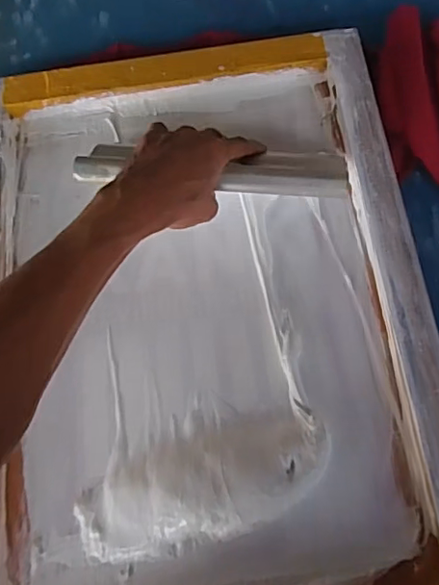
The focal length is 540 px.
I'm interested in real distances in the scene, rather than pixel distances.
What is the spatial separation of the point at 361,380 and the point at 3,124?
48.9 cm

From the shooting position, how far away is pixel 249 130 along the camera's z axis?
59.2 cm

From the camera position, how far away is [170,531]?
1.692 ft

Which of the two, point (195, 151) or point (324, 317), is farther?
point (324, 317)

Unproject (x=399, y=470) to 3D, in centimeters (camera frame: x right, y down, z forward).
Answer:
(16.6, 15.8, 51.2)

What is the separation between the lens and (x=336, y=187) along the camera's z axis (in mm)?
472

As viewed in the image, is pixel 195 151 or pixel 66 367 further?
pixel 66 367

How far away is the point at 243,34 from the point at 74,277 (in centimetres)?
42.7

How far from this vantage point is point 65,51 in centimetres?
67.7

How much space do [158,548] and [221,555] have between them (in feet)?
0.183

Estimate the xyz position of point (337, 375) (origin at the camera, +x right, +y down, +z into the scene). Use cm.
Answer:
(11.6, 7.7, 53.5)

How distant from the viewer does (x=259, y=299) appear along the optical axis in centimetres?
55.7

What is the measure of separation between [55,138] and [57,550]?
42.5cm

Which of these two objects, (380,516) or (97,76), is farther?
(97,76)

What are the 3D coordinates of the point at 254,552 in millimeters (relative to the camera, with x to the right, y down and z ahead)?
(33, 219, 508)

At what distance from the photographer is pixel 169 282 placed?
578 mm

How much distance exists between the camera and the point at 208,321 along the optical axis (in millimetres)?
565

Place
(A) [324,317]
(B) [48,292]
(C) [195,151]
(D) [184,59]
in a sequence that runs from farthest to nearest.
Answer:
(D) [184,59], (A) [324,317], (C) [195,151], (B) [48,292]

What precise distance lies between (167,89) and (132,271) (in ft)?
0.723

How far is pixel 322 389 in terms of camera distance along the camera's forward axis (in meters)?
0.532

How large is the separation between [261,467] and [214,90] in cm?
40.6

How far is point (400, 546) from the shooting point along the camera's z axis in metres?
0.495

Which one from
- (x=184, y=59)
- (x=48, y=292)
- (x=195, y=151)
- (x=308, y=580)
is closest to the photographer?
(x=48, y=292)
